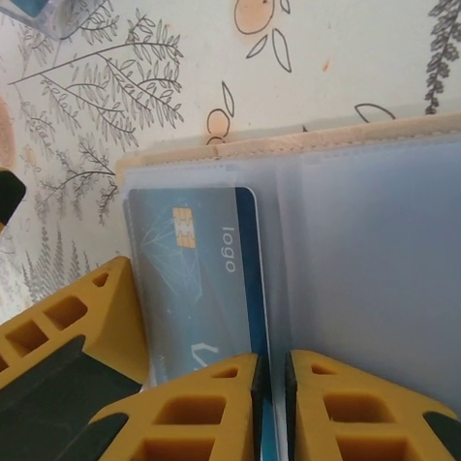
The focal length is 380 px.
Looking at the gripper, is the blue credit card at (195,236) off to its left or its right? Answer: left
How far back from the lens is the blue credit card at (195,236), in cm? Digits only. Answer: 10.8
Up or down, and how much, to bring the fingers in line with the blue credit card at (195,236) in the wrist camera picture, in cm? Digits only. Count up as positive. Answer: 2.3
